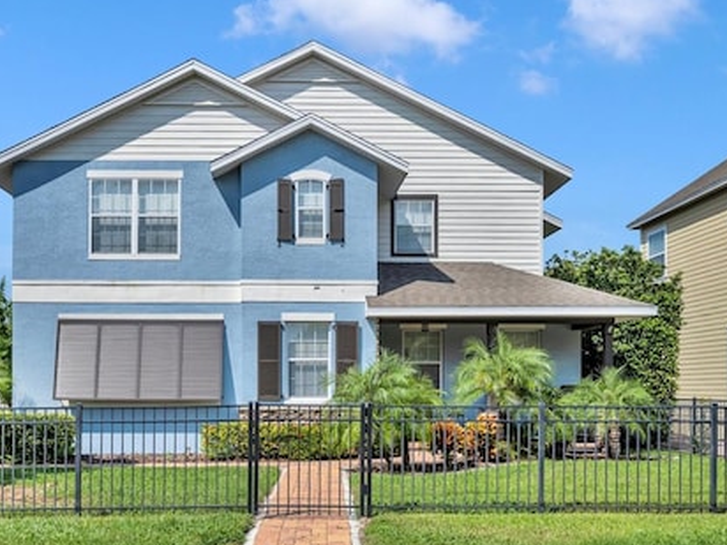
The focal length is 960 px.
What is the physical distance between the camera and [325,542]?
392 inches

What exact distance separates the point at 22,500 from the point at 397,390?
6318 mm

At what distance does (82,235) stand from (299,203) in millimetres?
4289

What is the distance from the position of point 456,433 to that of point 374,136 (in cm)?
931

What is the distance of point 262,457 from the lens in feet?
56.4

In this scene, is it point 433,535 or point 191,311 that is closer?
point 433,535

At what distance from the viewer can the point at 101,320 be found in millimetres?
18214

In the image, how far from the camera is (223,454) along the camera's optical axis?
17312mm

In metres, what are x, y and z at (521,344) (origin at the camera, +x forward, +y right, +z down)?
(19.67, 3.21, 1.47)

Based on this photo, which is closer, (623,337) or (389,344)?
(389,344)

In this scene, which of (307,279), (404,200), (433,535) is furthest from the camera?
(404,200)

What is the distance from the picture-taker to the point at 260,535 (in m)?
10.2

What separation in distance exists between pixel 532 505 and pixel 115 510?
492cm

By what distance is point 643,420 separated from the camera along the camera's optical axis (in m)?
11.9

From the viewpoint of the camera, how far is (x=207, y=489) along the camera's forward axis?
1184 cm

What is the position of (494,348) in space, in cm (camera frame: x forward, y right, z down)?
(1847, 251, 145)

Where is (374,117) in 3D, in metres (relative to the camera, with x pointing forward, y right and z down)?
(22.33, 0.26, -3.61)

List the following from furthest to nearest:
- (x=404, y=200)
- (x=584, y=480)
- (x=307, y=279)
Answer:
(x=404, y=200), (x=307, y=279), (x=584, y=480)

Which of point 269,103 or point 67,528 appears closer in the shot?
point 67,528

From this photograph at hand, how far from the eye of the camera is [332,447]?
54.5 feet

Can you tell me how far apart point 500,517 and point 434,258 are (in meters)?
11.4

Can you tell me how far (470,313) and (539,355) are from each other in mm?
1727

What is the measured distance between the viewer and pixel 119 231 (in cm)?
1852
